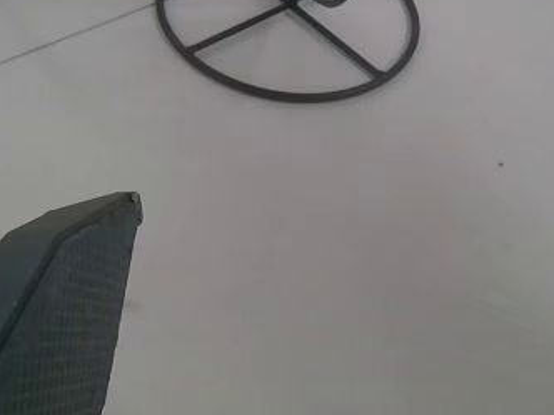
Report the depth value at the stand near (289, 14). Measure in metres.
0.318 metres
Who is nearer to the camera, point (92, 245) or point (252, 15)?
point (92, 245)
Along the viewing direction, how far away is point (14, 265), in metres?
0.073 metres
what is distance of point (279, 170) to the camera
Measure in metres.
0.263 metres
